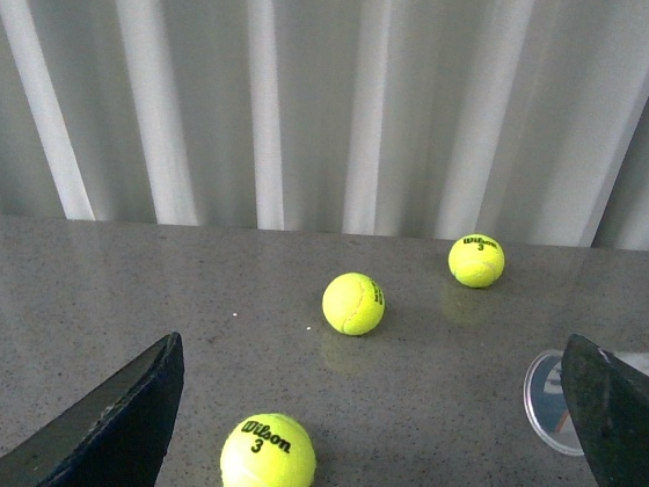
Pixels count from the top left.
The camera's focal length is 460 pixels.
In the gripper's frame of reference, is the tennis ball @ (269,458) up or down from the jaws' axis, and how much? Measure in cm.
down 20.5 cm
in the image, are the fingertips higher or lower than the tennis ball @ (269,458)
higher
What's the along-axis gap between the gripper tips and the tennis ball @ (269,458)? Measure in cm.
about 12.4 cm
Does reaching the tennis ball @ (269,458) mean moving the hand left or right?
left
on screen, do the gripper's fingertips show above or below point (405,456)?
above
